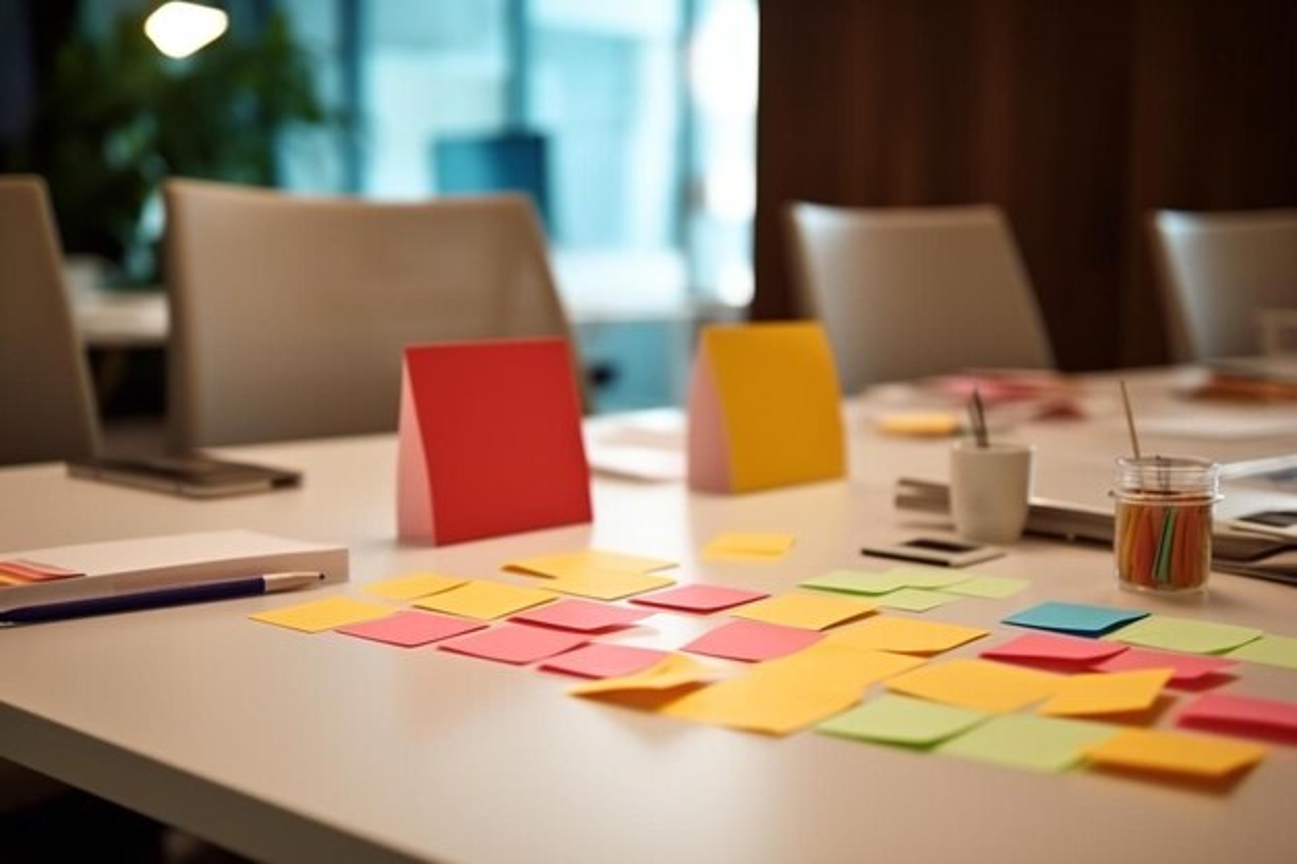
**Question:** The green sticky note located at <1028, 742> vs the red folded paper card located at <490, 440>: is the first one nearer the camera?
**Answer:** yes

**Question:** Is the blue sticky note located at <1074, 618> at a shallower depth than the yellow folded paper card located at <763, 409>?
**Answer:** yes

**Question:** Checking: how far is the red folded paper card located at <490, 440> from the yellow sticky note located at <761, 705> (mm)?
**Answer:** 465 millimeters

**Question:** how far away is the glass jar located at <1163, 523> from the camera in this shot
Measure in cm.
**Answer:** 139.0 centimeters

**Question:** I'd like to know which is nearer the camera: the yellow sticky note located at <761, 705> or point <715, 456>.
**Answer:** the yellow sticky note located at <761, 705>

